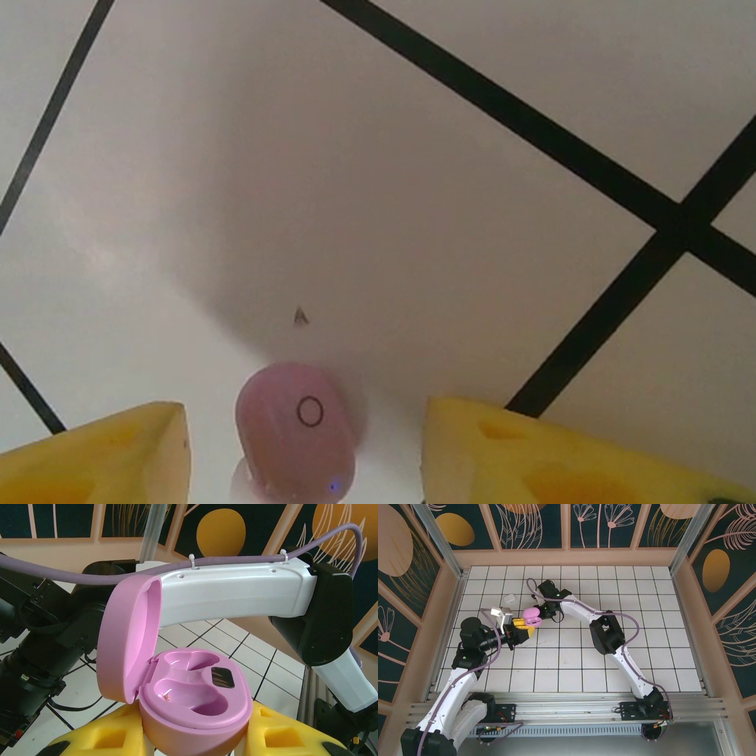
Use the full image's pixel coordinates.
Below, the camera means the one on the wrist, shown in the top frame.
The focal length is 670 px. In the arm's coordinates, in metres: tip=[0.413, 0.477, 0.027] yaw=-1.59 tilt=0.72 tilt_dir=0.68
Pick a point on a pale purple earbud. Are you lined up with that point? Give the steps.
Pale purple earbud: pixel (296, 435)
Spot straight below the gripper: (307, 434)
Error right in the image ≈ -0.001 m
Error up in the image ≈ 0.000 m
Image right, in the arm's axes = (cos(yaw), sin(yaw)) = (cos(-1.59), sin(-1.59)) = (-0.019, -1.000)
Image up, in the arm's axes = (-sin(yaw), cos(yaw)) = (1.000, -0.019)
Move = error right · image right + error up · image up = -0.001 · (-0.019, -1.000) + 0.000 · (1.000, -0.019) = (0.000, 0.001) m
New position = tip + move = (0.413, 0.477) + (0.000, 0.001) = (0.413, 0.478) m
Length of the move = √(0.000² + 0.001²) = 0.001 m
Lined up (within 0.02 m)? 0.001 < 0.02, so yes
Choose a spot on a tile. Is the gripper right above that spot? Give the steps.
Tile: pixel (462, 29)
Spot straight below the gripper: (307, 434)
Error right in the image ≈ 0.022 m
Error up in the image ≈ 0.055 m
Image right, in the arm's axes = (cos(yaw), sin(yaw)) = (cos(-1.59), sin(-1.59)) = (-0.019, -1.000)
Image up, in the arm's axes = (-sin(yaw), cos(yaw)) = (1.000, -0.019)
Move = error right · image right + error up · image up = 0.022 · (-0.019, -1.000) + 0.055 · (1.000, -0.019) = (0.055, -0.023) m
New position = tip + move = (0.413, 0.477) + (0.055, -0.023) = (0.468, 0.454) m
Length of the move = √(0.055² + (-0.023)²) = 0.060 m
Lined up (within 0.02 m)? 0.060 ≥ 0.02, so no
